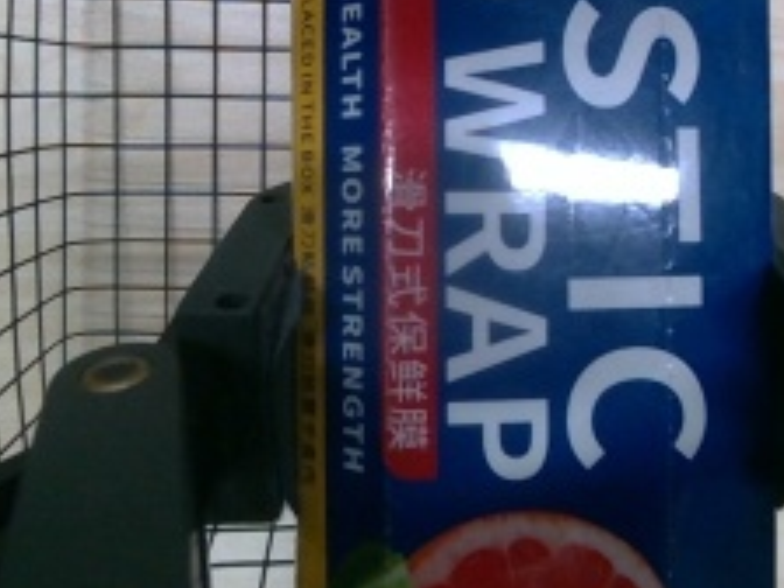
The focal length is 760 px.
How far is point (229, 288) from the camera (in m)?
0.074
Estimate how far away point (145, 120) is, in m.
0.201
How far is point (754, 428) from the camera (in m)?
0.077
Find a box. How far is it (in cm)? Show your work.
Pixel: (533, 190)
Edge pixels: (297, 186), (769, 183)
Apparent size = sqrt((769 - 297)^2 + (186 - 183)^2) = 472 px
True size ≈ 4.9 cm
Depth = focal length * true size / apparent size = 760 * 4.9 / 472 = 7.9 cm
